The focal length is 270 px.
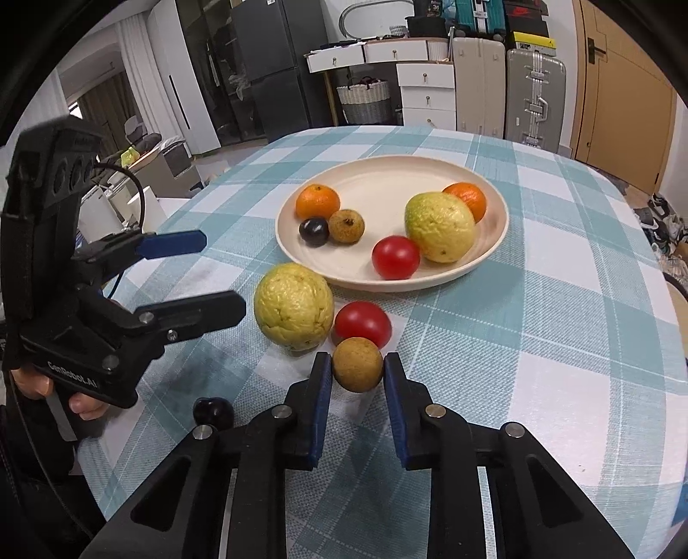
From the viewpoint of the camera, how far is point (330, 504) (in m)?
0.107

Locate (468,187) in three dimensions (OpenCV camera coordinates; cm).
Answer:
(9.6, -9.3, 19.6)

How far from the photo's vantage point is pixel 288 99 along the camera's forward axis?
1650 mm

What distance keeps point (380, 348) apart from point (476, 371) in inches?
2.39

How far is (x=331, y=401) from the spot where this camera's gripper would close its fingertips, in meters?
0.034

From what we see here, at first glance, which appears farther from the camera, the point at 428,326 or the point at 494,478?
the point at 428,326

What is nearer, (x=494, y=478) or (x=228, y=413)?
(x=494, y=478)

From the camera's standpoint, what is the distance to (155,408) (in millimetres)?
153

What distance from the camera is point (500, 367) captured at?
0.141 m

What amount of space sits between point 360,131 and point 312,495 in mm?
579

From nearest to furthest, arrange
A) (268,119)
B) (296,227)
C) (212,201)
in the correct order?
(296,227)
(212,201)
(268,119)

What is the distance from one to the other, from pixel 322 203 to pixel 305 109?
6.777 feet

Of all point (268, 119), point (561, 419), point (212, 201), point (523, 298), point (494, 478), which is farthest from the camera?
point (268, 119)

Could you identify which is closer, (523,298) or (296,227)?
(523,298)

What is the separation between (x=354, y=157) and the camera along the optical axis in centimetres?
37.8

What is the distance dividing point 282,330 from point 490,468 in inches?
4.69

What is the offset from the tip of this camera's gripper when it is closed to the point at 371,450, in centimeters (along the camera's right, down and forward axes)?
(0.7, 4.6, -0.4)

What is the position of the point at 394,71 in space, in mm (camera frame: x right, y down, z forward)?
(273, -1613, 1357)

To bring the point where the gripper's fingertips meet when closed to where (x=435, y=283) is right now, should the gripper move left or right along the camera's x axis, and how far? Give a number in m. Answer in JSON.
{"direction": "right", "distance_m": 0.049}

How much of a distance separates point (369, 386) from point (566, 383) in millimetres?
129

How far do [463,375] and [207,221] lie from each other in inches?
14.46

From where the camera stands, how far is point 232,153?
241.3 cm

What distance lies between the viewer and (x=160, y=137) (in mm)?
1452

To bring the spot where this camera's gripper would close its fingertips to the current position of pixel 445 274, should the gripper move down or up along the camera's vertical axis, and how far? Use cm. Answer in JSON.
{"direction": "up", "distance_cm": 5.0}

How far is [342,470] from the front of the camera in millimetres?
120

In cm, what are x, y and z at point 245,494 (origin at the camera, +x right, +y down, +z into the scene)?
(-2.5, 4.5, 4.4)

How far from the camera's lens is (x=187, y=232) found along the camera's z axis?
0.554ft
